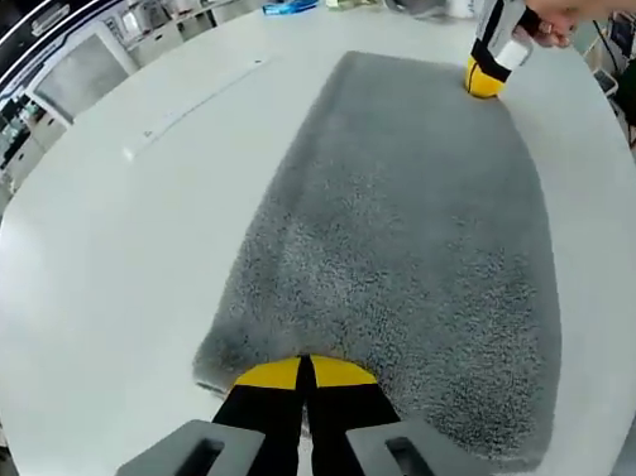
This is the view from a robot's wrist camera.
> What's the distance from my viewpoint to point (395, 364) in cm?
10.3
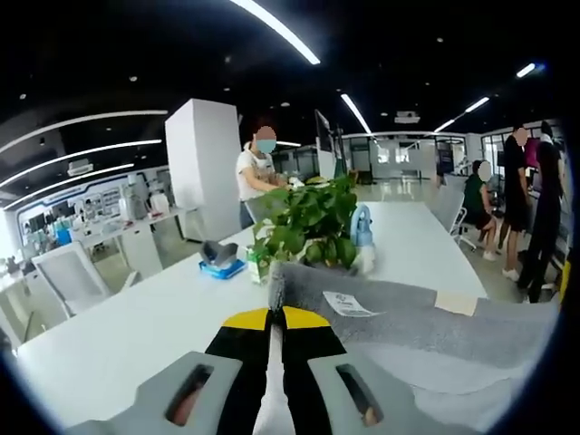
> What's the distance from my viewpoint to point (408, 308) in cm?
11.6
